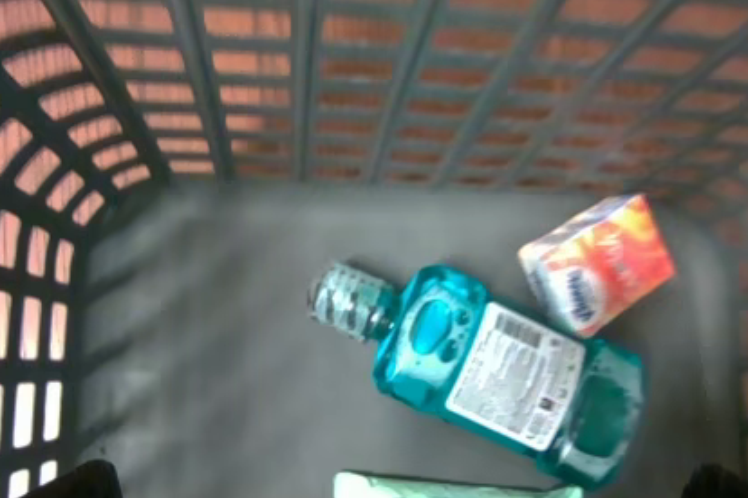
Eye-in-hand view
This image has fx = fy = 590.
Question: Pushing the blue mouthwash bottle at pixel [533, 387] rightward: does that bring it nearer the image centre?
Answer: no

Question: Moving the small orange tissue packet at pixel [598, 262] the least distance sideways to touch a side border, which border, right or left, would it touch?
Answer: right

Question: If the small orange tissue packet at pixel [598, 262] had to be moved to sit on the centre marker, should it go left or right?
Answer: left

